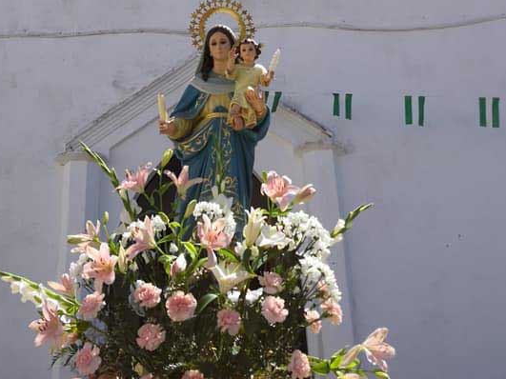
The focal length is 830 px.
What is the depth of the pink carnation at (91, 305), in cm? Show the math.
Endpoints: (99, 292), (83, 320)
Real size ≈ 11.9 cm
Size in pixels = sqrt((99 - 83)^2 + (320 - 292)^2) = 32 px
Distance = focal length * real size / size in pixels = 830 * 11.9 / 32 = 308.7 cm
